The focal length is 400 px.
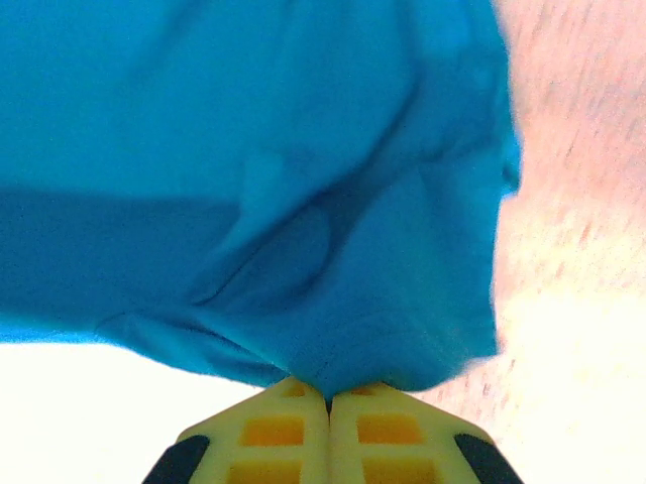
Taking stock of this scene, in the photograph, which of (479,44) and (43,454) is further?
(43,454)

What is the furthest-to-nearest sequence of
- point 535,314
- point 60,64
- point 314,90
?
point 60,64
point 314,90
point 535,314

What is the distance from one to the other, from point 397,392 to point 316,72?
0.559 feet

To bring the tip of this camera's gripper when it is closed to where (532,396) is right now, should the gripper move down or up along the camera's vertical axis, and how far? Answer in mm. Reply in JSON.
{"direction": "down", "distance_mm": 32}

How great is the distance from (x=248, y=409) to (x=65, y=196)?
0.209 metres

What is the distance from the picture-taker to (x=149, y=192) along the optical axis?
0.214m

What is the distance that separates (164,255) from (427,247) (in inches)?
5.24

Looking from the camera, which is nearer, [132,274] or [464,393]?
[464,393]

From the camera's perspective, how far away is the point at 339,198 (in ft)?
0.620

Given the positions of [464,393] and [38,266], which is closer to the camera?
[464,393]

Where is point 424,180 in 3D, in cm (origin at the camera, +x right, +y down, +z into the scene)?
(4.5, -2.9, 17.9)

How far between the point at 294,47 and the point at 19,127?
6.61 inches

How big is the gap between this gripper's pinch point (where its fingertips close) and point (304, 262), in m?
0.091

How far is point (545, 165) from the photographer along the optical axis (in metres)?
0.178

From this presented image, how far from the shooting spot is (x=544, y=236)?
0.579 ft

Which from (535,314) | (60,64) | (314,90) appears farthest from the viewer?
(60,64)

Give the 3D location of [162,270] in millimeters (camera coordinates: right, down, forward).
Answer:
(-84, 13, 204)

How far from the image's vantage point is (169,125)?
215 mm

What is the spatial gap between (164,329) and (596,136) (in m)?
0.221

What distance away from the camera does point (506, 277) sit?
17.9 centimetres

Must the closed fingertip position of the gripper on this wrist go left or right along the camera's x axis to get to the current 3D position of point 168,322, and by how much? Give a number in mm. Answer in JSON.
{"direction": "left", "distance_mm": 79}

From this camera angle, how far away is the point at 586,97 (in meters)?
0.176

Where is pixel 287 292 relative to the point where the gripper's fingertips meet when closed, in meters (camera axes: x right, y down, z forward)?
(-0.018, -0.014, 0.083)

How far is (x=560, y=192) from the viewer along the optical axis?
176 mm

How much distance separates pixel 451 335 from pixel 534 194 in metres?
0.074

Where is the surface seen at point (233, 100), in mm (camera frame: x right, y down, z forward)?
(-48, -77, 209)

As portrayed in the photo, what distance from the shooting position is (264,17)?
0.680 ft
